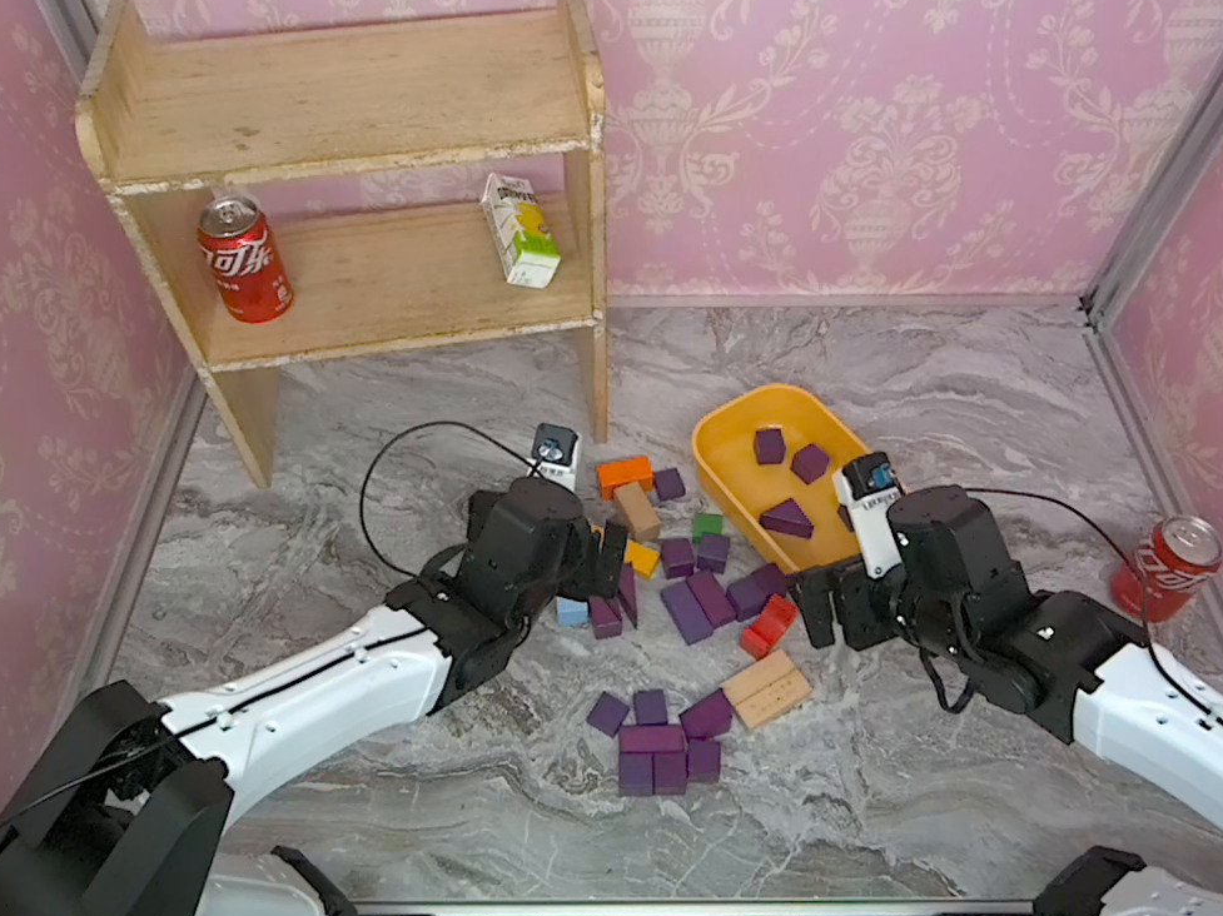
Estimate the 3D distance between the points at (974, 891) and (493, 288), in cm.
69.8
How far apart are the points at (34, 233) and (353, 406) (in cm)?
37.6
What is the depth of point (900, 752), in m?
0.866
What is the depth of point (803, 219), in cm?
116.0
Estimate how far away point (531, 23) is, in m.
0.860
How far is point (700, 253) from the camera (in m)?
1.205
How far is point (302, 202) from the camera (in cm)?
114.5
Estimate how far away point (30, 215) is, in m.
0.897
